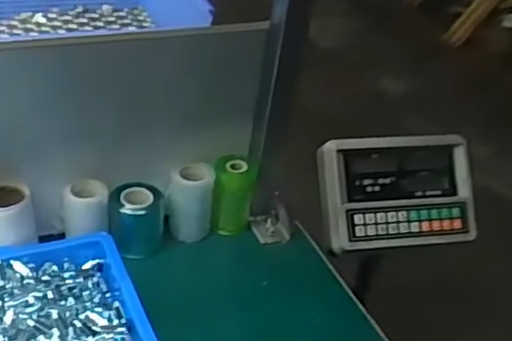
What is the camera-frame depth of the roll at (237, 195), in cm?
75.7
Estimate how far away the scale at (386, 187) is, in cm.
101.8
